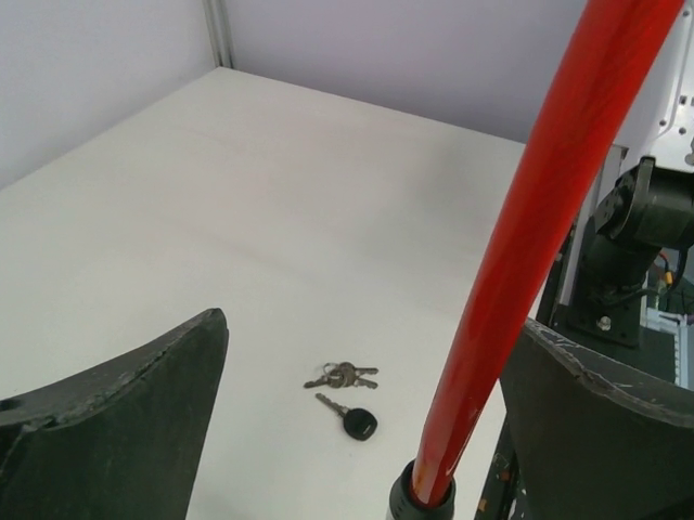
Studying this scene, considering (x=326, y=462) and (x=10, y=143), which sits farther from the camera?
(x=10, y=143)

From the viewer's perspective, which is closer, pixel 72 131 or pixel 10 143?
pixel 10 143

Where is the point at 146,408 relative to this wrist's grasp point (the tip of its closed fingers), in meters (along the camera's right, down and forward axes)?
(-0.044, 0.012, -0.054)

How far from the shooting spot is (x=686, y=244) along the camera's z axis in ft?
1.372

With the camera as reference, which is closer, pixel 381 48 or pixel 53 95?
pixel 53 95

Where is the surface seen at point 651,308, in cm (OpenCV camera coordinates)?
(33.5, 5.3, 49.5)

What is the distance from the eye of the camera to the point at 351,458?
1.269 ft

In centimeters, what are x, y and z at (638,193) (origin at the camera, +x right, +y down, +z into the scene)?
(26.6, -6.1, 41.2)

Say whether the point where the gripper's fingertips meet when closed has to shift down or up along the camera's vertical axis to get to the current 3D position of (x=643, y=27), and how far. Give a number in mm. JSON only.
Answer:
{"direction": "up", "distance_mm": 48}

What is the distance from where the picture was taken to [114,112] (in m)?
0.781

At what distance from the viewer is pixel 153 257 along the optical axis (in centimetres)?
55.6

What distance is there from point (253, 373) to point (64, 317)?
21.5cm

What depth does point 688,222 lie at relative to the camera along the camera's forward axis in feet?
1.323

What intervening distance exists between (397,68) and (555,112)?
0.813m

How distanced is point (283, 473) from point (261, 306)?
18.0cm

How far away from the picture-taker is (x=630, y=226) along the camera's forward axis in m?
0.422

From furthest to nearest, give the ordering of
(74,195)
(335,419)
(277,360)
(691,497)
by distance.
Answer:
(74,195) > (277,360) > (335,419) > (691,497)

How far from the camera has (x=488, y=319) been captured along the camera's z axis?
85 mm

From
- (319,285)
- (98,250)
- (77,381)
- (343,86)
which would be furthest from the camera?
(343,86)

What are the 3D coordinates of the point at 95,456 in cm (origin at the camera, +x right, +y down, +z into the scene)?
(-4.1, 3.2, 7.8)

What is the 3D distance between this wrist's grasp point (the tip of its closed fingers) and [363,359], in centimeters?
31.7

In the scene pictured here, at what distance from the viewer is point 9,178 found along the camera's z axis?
2.182 feet

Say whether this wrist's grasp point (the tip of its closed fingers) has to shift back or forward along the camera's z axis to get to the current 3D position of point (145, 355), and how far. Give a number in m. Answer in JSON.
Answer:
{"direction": "back", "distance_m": 0.047}

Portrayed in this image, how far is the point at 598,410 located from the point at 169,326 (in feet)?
1.524

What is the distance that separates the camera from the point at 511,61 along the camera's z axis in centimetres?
71.8

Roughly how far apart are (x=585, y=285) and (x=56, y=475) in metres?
0.534

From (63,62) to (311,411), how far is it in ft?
2.041
